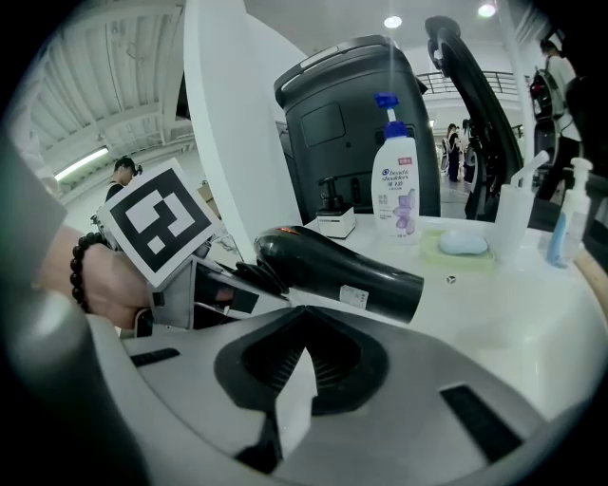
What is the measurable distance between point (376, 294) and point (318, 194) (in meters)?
0.52

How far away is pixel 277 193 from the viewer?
1.656ft

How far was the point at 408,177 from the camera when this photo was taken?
18.4cm

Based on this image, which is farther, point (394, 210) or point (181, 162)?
point (181, 162)

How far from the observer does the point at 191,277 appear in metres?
0.09

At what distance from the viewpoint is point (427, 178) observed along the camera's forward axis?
357 mm

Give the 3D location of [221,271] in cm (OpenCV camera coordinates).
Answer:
(-6.7, 2.7, 10.5)

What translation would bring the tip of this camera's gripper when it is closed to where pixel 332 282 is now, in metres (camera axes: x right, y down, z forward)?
(0.032, -0.012, 0.025)

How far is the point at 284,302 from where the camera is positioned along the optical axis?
0.494 feet

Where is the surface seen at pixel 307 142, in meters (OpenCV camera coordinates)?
(0.008, -0.372, 0.494)

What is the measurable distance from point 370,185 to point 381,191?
258mm

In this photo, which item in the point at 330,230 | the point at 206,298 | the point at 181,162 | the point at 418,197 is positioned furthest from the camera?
the point at 181,162

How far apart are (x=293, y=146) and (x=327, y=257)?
589mm

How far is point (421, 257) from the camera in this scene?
0.661 ft

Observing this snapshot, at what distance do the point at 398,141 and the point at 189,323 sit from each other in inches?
12.76

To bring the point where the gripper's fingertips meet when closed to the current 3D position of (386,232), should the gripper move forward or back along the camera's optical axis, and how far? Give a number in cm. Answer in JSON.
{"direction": "forward", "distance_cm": 14.8}

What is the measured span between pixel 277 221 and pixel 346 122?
0.41m

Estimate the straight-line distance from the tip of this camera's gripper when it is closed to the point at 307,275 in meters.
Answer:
0.04

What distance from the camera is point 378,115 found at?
32.8 centimetres

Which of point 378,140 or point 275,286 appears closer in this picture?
point 275,286

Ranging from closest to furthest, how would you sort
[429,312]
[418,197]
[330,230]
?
[429,312], [418,197], [330,230]

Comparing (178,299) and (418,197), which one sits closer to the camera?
(178,299)

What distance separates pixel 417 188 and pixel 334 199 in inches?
6.59

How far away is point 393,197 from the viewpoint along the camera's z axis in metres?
0.21

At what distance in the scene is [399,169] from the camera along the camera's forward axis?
185 millimetres

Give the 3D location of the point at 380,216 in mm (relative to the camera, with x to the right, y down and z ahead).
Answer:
(140, -42, 249)

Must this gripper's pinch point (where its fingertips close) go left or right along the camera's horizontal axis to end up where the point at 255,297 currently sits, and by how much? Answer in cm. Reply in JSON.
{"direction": "left", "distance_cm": 3.9}
